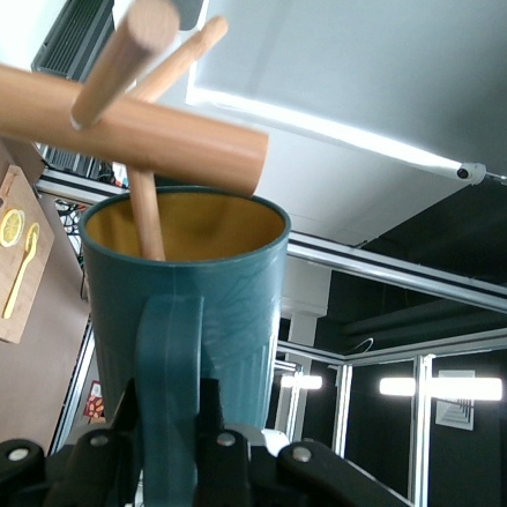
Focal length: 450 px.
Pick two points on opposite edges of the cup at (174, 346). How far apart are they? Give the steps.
True size ~ 6.8 cm
Opposite edges: (97, 356), (276, 334)
Size in the image = sqrt((276 - 97)**2 + (356 - 334)**2) = 180 px
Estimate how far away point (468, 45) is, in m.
2.362
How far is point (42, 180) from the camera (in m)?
0.791
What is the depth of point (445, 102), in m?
2.767
